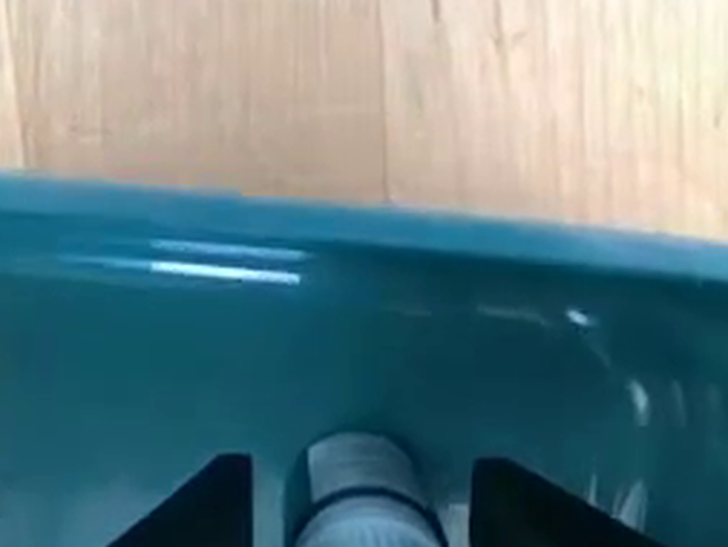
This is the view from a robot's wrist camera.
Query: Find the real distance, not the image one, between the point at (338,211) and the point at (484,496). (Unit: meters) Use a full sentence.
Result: The direct distance between the point at (338,211) and the point at (484,496) works out to 0.048 m.
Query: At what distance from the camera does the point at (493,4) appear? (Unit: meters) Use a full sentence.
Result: Relative to the camera, the point at (493,4) sits at a depth of 0.121 m.
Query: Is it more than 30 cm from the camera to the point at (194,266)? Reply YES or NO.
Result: NO
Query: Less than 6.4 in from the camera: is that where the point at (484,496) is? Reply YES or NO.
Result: YES
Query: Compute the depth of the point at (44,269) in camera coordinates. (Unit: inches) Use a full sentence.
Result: The estimated depth of the point at (44,269) from the camera is 4.7 in.
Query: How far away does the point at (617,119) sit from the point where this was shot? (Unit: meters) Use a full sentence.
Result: From the viewpoint of this photo, the point at (617,119) is 0.124 m away.
